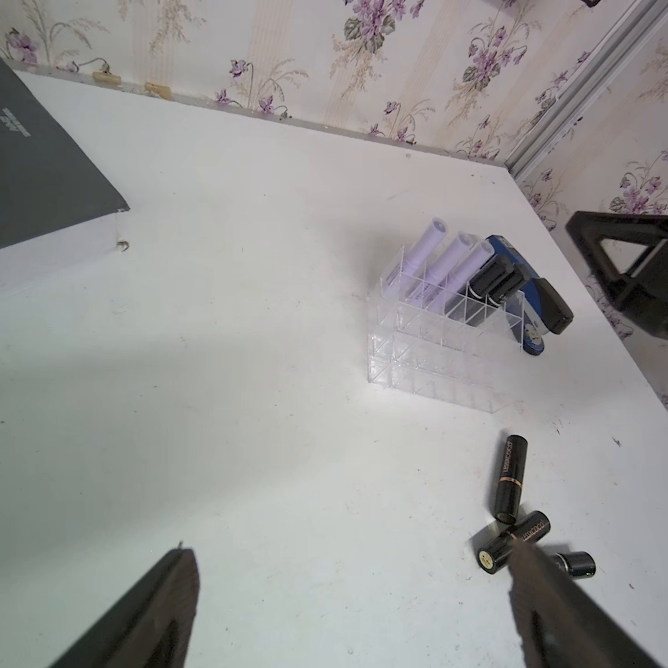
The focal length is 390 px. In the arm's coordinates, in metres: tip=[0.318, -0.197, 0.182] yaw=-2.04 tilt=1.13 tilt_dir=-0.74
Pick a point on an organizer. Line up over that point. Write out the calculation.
Organizer: pixel (442, 344)
Spot straight below the gripper: (210, 598)
Error right in the image ~ 0.193 m
Error up in the image ~ 0.216 m
Image right, in the arm's axes = (cos(yaw), sin(yaw)) = (cos(-2.04), sin(-2.04)) = (-0.452, -0.892)
Image up, in the arm's axes = (-sin(yaw), cos(yaw)) = (0.892, -0.452)
Move = error right * image right + error up * image up = 0.193 * (-0.452, -0.892) + 0.216 * (0.892, -0.452) = (0.105, -0.270) m
Goal = tip + move = (0.318, -0.197) + (0.105, -0.270) = (0.423, -0.467) m
Length of the move = sqrt(0.105**2 + (-0.270)**2) = 0.290 m
Lined up before moving (within 0.02 m)? 0.290 >= 0.02, so no
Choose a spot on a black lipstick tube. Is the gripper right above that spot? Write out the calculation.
Black lipstick tube: pixel (512, 468)
Spot straight below the gripper: (210, 598)
Error right in the image ~ 0.243 m
Error up in the image ~ 0.098 m
Image right, in the arm's axes = (cos(yaw), sin(yaw)) = (cos(-2.04), sin(-2.04)) = (-0.452, -0.892)
Image up, in the arm's axes = (-sin(yaw), cos(yaw)) = (0.892, -0.452)
Move = error right * image right + error up * image up = 0.243 * (-0.452, -0.892) + 0.098 * (0.892, -0.452) = (-0.022, -0.261) m
Goal = tip + move = (0.318, -0.197) + (-0.022, -0.261) = (0.296, -0.458) m
Length of the move = sqrt((-0.022)**2 + (-0.261)**2) = 0.262 m
Lined up (within 0.02 m)? 0.262 >= 0.02, so no
